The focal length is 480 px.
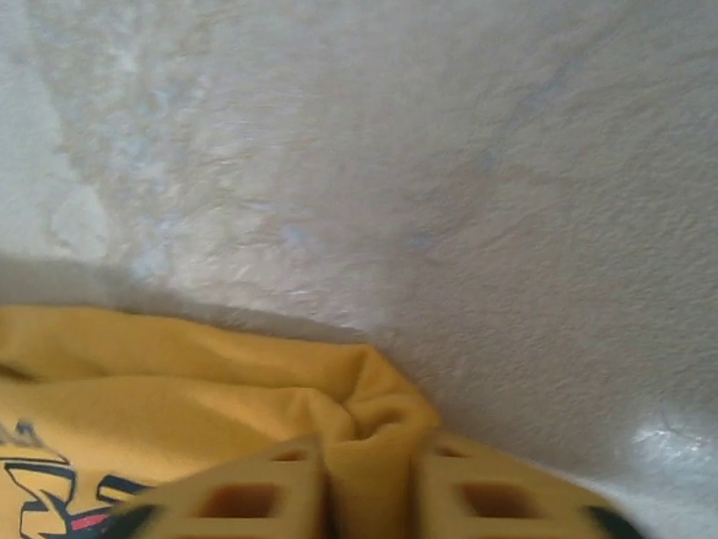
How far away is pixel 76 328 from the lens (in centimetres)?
13.3

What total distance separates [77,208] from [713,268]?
0.137 metres

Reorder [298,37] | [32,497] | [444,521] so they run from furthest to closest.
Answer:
[32,497], [298,37], [444,521]

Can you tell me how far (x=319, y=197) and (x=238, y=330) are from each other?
0.135 feet

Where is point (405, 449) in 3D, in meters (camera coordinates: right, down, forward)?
(0.008, 0.032, 0.084)

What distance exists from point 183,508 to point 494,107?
7.3cm

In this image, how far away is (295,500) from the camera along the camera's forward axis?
0.218 ft

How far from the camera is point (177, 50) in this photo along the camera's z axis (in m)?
0.096

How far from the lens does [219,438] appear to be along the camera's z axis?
10.9 cm

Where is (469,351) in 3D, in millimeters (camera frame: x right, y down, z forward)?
(21, 15, 90)

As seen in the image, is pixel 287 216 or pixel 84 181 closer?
pixel 287 216

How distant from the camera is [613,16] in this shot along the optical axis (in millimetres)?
64

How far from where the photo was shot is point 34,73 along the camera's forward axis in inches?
4.56

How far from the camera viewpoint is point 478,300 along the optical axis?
86 millimetres

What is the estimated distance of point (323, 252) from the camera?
97 millimetres

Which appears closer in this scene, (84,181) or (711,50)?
(711,50)

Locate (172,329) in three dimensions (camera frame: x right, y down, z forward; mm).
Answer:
(-45, 15, 118)

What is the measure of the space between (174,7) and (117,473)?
10.8 centimetres

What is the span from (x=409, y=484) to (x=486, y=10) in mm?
77

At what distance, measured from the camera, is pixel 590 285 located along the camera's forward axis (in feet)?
0.251

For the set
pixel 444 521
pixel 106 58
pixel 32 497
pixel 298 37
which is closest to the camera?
pixel 444 521

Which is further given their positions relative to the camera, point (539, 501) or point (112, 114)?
point (112, 114)

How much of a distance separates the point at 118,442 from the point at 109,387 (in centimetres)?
1.4
